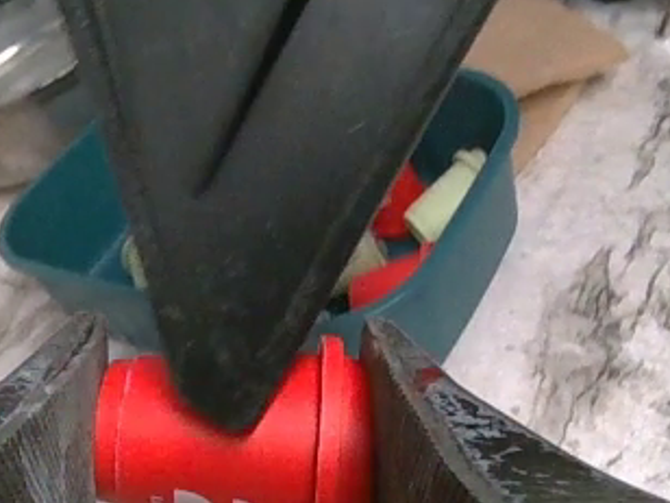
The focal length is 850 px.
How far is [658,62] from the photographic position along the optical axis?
18.11 inches

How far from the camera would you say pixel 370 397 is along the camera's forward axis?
135 mm

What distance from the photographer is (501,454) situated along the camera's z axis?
0.296 ft

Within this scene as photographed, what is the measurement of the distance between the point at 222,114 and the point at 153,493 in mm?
59

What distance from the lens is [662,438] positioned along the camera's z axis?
1.000ft

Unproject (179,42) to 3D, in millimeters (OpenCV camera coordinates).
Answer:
(-21, -28, 114)

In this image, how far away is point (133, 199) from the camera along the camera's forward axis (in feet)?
0.387

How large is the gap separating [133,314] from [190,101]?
0.267 metres

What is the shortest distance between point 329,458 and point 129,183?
0.161ft

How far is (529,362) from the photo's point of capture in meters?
0.345

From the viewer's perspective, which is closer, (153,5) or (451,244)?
(153,5)

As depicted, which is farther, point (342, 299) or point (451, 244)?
point (342, 299)

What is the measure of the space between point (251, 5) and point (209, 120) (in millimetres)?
16

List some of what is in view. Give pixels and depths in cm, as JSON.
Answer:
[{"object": "red capsule", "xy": [227, 473], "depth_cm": 12.7}, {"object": "storage basket", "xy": [490, 170], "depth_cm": 33.1}]

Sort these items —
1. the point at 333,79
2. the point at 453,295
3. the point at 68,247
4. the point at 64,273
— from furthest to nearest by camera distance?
1. the point at 68,247
2. the point at 64,273
3. the point at 453,295
4. the point at 333,79

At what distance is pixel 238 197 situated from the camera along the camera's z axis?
0.384 feet

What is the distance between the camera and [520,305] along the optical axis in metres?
0.367

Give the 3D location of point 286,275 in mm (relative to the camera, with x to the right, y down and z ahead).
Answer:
(-7, 3, 118)
